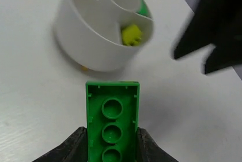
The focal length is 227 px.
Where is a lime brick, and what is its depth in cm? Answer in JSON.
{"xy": [132, 35], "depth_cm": 34.4}
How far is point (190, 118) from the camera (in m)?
0.480
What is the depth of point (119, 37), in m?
0.324
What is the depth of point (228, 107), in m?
0.570
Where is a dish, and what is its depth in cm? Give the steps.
Pixel: (85, 36)
Edges: (60, 3), (147, 42)
Span in pixels = √((147 - 60)² + (42 - 3)²) = 95 px
Physical span ≈ 14.3 cm
Depth = focal length × physical span / span in pixels = 227 × 14.3 / 95 = 34.2 cm
